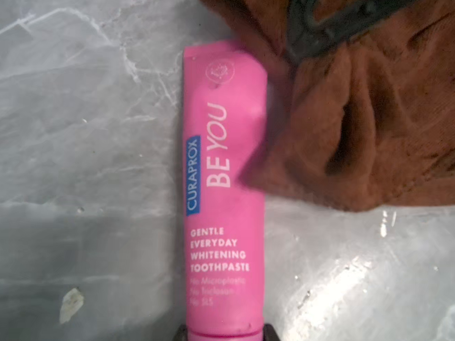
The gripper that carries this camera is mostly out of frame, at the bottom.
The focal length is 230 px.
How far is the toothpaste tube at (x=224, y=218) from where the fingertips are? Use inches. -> 1.8
